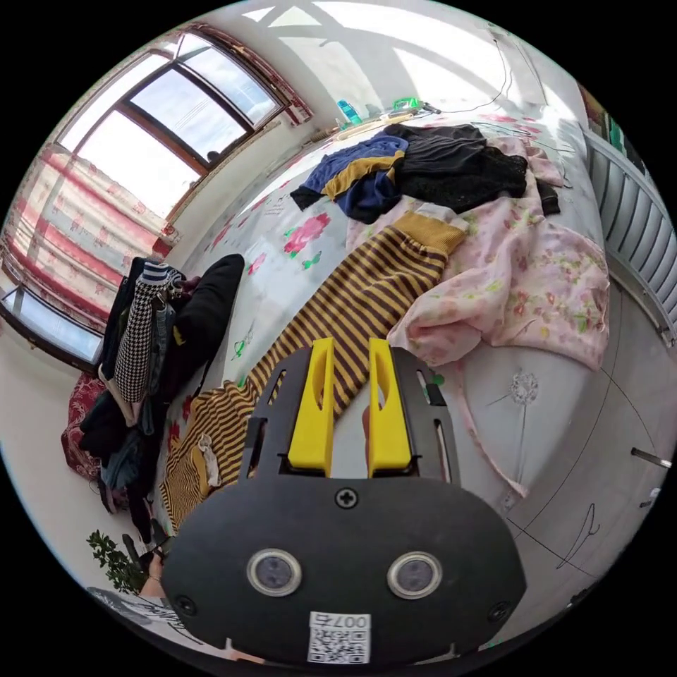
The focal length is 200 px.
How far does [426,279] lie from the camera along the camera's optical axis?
0.244m

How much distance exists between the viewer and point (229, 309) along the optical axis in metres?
0.523

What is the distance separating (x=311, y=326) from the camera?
0.319 meters

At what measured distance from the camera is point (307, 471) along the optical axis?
2.30 inches

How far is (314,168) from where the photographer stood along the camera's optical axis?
74.8cm

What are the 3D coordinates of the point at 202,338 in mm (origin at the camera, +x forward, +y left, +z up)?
(443, 359, 15)

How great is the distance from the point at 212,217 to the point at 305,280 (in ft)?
5.186

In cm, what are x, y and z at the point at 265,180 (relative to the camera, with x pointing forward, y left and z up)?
(121.0, 60.5, 133.9)

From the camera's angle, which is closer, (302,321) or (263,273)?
(302,321)

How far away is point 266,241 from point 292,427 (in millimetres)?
703

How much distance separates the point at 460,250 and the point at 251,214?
1123 millimetres

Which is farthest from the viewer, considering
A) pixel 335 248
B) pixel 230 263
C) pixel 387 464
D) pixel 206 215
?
pixel 206 215

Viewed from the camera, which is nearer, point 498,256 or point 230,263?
point 498,256

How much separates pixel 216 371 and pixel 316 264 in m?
0.376

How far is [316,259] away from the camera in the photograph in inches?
16.14

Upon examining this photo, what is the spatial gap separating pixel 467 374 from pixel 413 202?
0.327m

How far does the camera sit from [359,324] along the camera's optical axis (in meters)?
0.272

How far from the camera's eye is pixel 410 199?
31.1cm

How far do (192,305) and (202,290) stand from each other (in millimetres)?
66

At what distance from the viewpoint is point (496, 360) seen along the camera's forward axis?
0.586 feet

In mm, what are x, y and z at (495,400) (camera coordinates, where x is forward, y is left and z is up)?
(165, -166, -60)

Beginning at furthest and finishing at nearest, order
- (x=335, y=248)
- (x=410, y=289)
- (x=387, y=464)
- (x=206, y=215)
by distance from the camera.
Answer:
1. (x=206, y=215)
2. (x=335, y=248)
3. (x=410, y=289)
4. (x=387, y=464)

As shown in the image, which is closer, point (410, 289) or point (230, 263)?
point (410, 289)
